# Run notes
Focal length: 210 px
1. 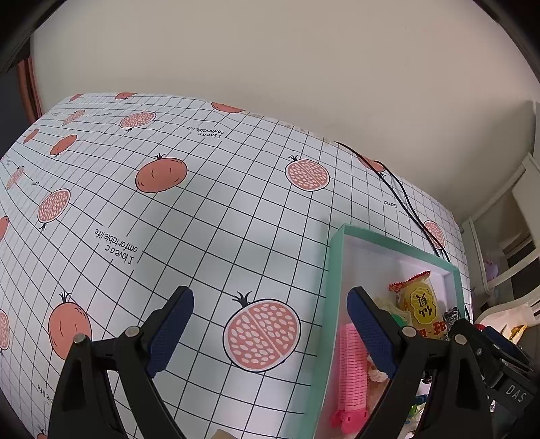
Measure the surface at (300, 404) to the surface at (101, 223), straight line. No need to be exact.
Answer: about 286 millimeters
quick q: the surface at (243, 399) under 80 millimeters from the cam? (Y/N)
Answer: N
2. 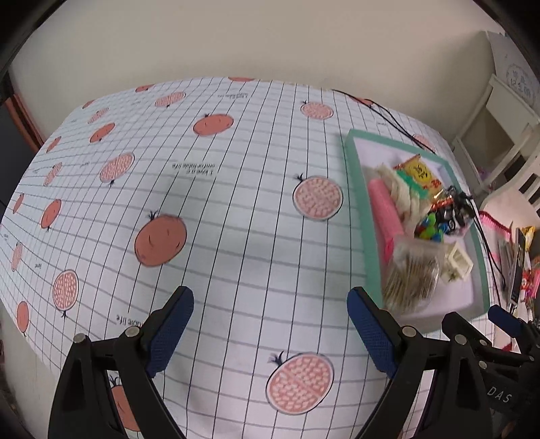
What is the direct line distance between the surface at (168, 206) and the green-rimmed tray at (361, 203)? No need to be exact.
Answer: about 253 millimeters
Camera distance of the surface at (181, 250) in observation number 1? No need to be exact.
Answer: about 194 millimeters
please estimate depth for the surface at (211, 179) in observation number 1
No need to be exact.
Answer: about 249 millimeters
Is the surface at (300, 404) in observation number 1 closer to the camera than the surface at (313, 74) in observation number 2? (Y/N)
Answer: Y
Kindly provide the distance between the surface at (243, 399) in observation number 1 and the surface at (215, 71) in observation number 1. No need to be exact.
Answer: about 517 millimeters
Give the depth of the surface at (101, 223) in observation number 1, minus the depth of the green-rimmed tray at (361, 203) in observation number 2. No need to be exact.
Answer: -79 millimeters
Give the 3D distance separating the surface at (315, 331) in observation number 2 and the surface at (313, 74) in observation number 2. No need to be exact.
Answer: about 556 millimeters
